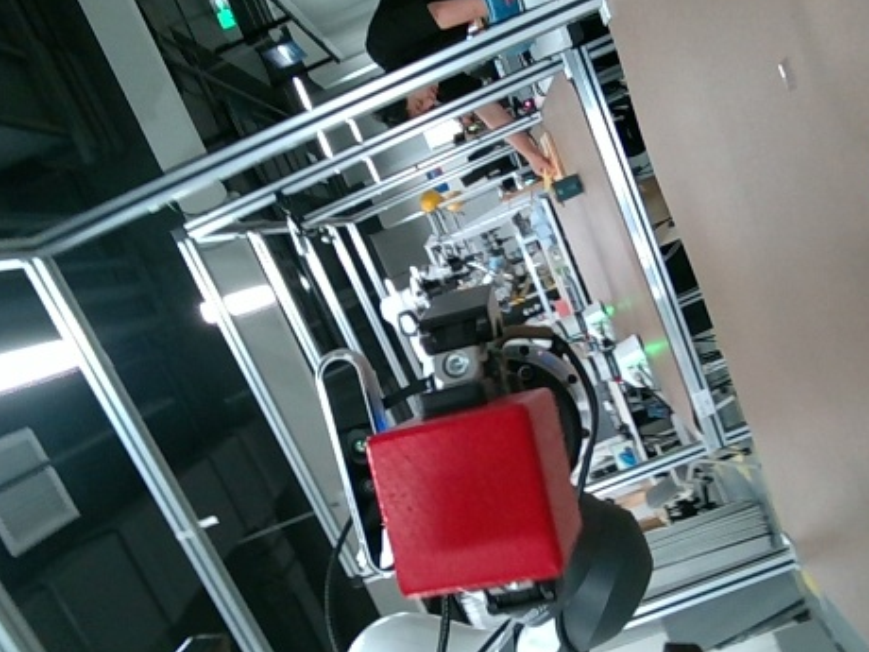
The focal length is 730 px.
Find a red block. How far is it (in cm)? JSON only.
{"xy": [471, 494], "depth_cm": 23.9}
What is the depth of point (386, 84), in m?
1.338
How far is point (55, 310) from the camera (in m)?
1.433
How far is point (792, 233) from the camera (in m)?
0.841
